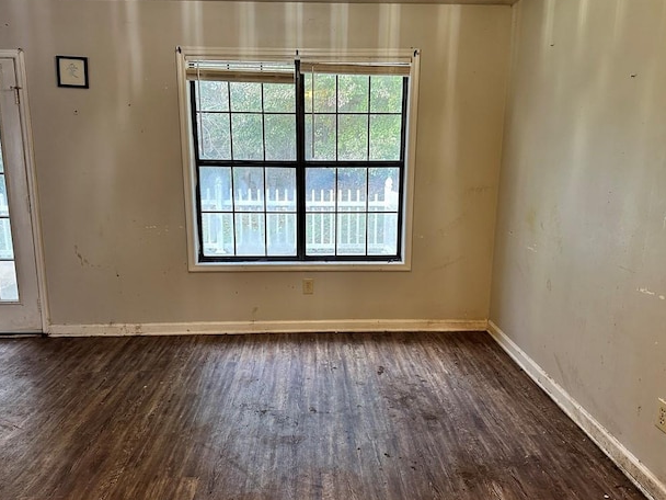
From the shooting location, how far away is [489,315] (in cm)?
351

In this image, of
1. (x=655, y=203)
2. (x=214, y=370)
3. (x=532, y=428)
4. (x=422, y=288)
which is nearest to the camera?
(x=655, y=203)

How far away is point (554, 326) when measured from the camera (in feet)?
8.44

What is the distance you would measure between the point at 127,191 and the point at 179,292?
0.86 m

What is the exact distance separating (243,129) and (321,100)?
63 cm

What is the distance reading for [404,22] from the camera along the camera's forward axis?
306 centimetres

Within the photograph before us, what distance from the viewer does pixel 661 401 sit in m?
1.79

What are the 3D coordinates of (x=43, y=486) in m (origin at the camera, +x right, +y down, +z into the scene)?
(-1.25, 1.02, 1.83)

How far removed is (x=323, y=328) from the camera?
3491 mm

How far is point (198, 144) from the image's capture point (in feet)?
10.6

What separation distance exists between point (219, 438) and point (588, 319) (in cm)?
200

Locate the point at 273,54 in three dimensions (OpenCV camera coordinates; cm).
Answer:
(-43, -141, 306)

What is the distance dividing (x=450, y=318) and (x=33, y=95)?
355cm

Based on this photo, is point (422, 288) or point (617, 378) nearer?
point (617, 378)

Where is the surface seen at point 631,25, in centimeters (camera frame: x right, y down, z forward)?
(133, -100, 192)

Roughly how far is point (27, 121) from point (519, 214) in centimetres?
355

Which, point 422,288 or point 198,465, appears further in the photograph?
point 422,288

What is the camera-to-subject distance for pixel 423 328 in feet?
11.6

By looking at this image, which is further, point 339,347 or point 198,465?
point 339,347

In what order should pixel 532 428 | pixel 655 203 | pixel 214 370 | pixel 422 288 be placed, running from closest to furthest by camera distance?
pixel 655 203
pixel 532 428
pixel 214 370
pixel 422 288

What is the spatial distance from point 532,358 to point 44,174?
3.66 m

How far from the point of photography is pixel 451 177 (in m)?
3.30

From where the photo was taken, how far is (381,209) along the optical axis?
11.3 feet
